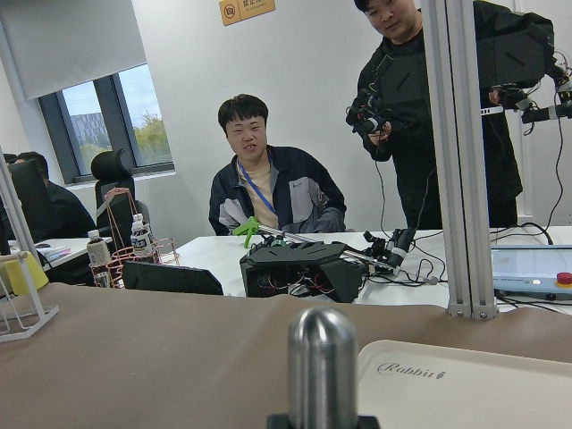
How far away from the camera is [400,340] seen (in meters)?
0.628

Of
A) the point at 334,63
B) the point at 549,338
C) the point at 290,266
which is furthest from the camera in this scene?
the point at 334,63

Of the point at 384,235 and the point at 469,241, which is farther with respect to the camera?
the point at 384,235

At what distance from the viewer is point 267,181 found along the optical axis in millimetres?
1798

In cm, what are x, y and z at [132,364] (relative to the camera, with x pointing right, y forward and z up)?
(-26.5, 71.0, -26.0)

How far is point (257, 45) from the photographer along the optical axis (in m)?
2.688

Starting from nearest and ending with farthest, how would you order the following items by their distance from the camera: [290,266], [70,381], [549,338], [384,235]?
[549,338] → [70,381] → [290,266] → [384,235]

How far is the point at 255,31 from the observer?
2.669m

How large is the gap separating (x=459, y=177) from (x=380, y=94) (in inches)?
27.39

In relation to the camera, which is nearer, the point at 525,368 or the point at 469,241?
the point at 525,368

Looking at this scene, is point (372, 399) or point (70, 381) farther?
point (70, 381)

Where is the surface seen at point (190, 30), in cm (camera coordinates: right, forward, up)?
(-66.3, 284.8, 125.8)

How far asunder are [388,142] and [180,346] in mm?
1213

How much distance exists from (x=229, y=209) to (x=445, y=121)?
1.334 meters

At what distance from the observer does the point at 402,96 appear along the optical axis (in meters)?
1.182

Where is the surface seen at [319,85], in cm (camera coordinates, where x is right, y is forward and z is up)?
(20.5, 261.0, 80.8)

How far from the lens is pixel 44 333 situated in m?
0.902

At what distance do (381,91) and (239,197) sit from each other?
0.815m

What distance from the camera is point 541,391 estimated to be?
47.6 cm

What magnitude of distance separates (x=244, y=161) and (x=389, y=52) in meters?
0.735

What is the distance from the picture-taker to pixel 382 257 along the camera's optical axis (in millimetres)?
1115

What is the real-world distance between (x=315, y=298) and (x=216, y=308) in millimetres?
289

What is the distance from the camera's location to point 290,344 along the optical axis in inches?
5.17
